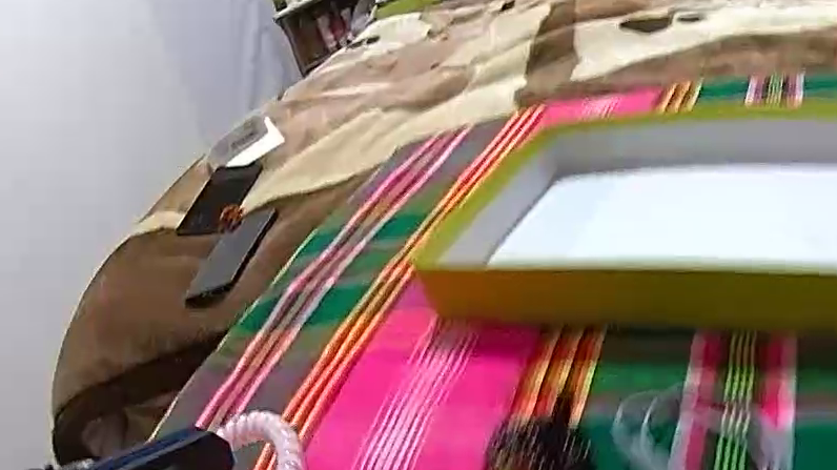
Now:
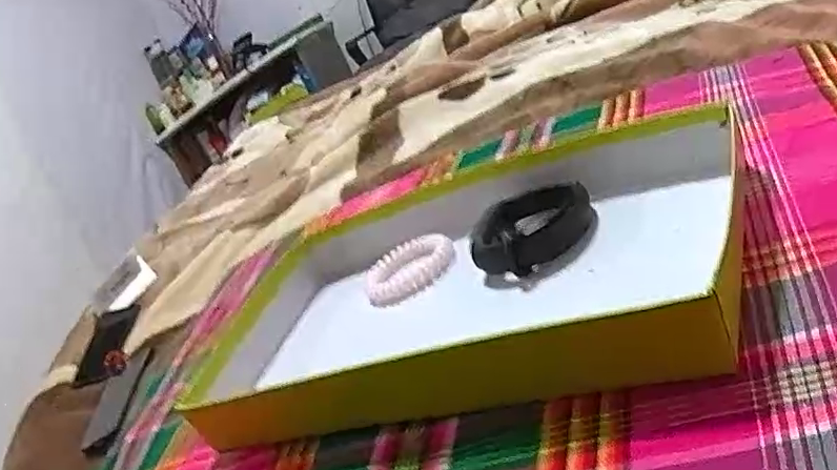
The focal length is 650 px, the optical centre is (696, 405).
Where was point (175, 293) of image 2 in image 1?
[310, 160]
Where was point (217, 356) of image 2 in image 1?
[455, 220]
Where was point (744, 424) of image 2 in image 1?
out of view
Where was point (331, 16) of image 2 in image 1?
out of view
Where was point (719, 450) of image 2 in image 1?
out of view
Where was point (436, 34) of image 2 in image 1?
out of view
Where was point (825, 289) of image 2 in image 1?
out of view
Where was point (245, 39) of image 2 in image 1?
out of view
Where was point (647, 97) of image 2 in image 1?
out of view
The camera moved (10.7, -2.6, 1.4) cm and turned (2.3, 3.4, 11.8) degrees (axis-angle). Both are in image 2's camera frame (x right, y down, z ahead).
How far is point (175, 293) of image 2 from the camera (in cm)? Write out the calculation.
In image 1: (310, 160)
Lens distortion: too large to triangulate
Depth ≈ 64.6 cm
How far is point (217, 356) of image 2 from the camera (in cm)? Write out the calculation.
In image 1: (455, 220)
Lens distortion: too large to triangulate
Depth ≈ 27.9 cm
